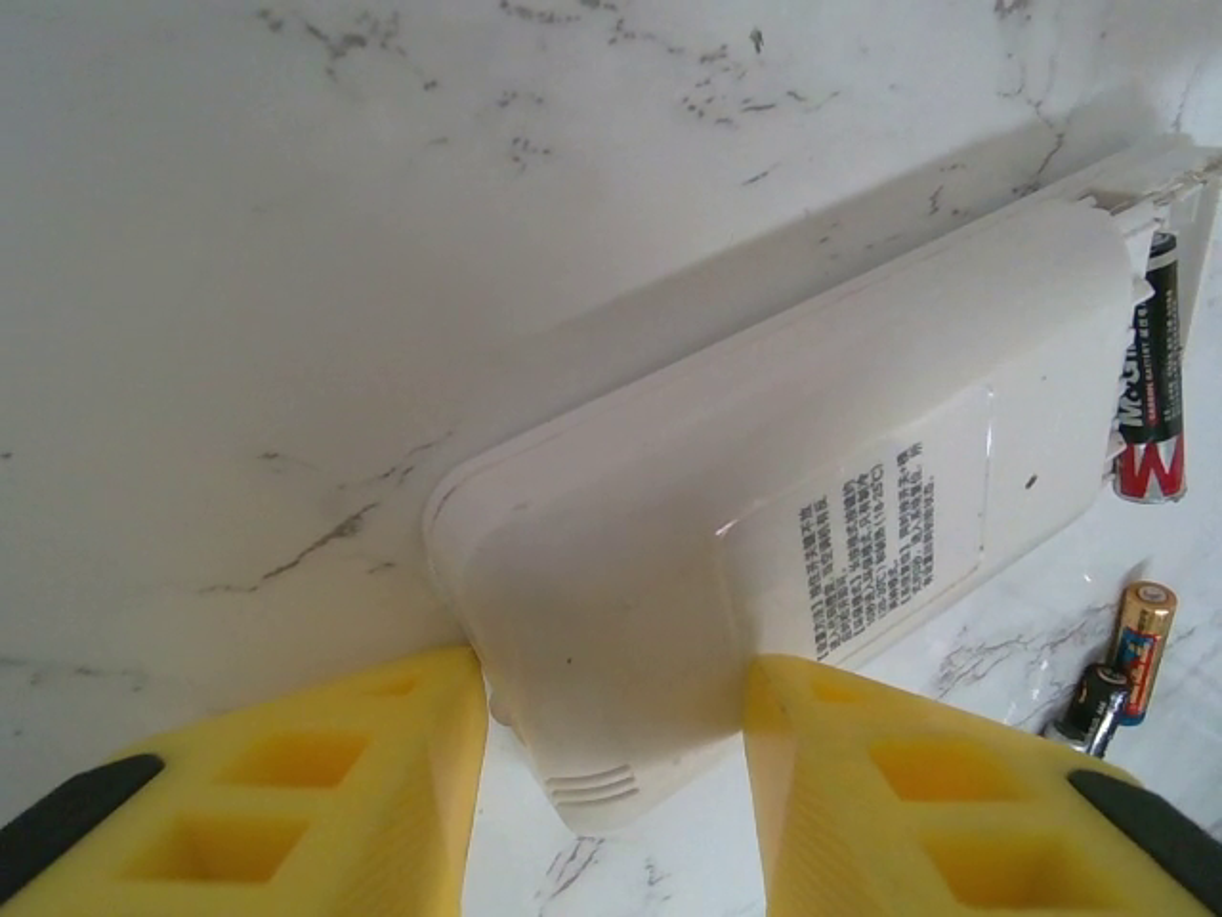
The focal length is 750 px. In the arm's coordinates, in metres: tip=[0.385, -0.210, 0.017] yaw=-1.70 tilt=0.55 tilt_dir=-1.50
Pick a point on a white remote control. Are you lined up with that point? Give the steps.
White remote control: at (764, 497)
Going straight down, the gripper lands at: (616, 688)
Gap right in the picture ≈ 0.011 m
Gap up in the picture ≈ 0.030 m
Picture right, in the arm's axes = (cos(yaw), sin(yaw)) = (cos(-1.70), sin(-1.70)) = (-0.129, -0.992)
Picture up, in the arm's axes = (-sin(yaw), cos(yaw)) = (0.992, -0.129)
Move = gap right · picture right + gap up · picture up = 0.011 · (-0.129, -0.992) + 0.030 · (0.992, -0.129) = (0.028, -0.015) m
Goal = tip + move = (0.385, -0.210) + (0.028, -0.015) = (0.413, -0.225) m
Length of the move = √(0.028² + (-0.015)²) = 0.032 m
Lined up (within 0.02 m)? 0.032 ≥ 0.02, so no
